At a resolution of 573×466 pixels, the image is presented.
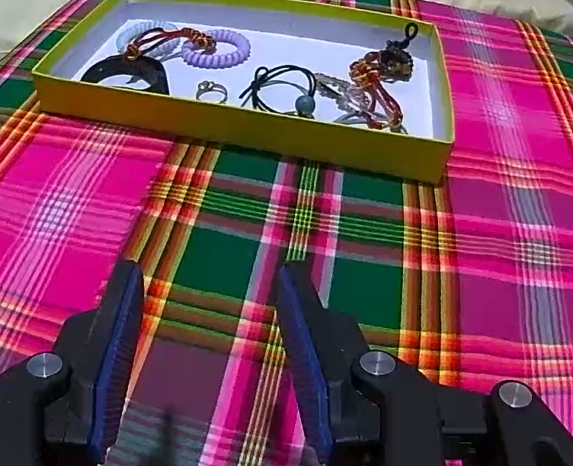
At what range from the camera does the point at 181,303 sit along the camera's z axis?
0.22m

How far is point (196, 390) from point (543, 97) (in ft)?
1.14

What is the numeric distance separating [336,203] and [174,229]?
9.0cm

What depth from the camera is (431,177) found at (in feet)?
0.90

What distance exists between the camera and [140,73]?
0.32m

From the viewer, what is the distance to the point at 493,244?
253 millimetres

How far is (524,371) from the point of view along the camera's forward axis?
0.21m

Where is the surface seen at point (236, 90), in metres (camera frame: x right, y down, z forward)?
(-0.034, -0.099, 0.316)

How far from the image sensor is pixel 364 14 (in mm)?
348

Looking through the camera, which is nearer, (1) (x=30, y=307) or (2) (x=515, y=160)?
(1) (x=30, y=307)

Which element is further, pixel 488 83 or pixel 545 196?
pixel 488 83

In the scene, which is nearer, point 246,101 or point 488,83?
point 246,101

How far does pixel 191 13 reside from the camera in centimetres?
36.9

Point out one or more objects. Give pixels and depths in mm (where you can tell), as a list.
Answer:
- red braided charm (365,72): 330 mm
- shallow yellow box (241,126): 269 mm
- black band (126,77)
- small ring (212,88)

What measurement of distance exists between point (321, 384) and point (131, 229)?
0.600ft

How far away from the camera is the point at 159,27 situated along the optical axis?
0.36 m

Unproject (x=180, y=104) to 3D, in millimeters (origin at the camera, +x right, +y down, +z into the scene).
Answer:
(-62, -75, 264)

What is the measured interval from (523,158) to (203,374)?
0.25 meters
